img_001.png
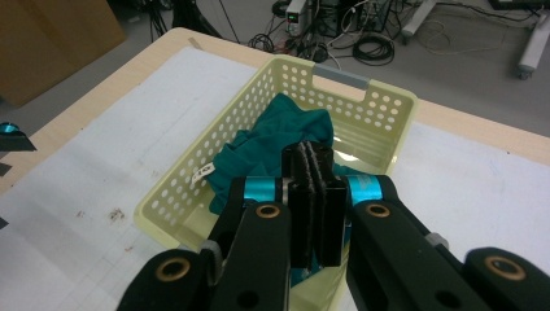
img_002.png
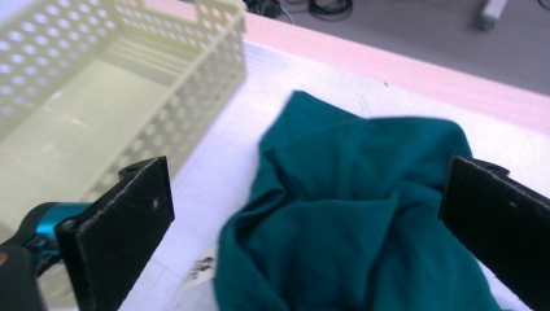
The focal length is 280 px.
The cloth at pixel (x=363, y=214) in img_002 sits 12.9 cm from the camera.
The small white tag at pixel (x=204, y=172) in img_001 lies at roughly 31.9 cm from the camera.
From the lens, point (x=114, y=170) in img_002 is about 19.1 cm away.
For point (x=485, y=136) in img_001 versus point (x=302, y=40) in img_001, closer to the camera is point (x=485, y=136) in img_001.
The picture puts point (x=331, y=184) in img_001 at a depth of 8.3 cm.
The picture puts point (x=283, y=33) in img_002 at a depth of 38.4 cm.
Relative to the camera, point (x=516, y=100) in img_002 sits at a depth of 29.2 cm.
